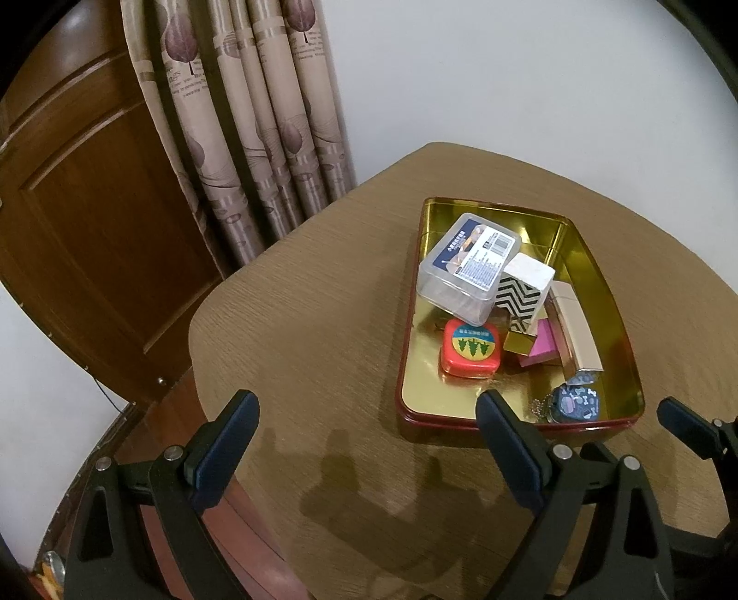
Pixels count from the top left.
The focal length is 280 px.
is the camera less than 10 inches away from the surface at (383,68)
No.
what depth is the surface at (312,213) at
31.5 inches.
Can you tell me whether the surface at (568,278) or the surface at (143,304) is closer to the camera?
The surface at (568,278).
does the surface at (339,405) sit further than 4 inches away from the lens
Yes.
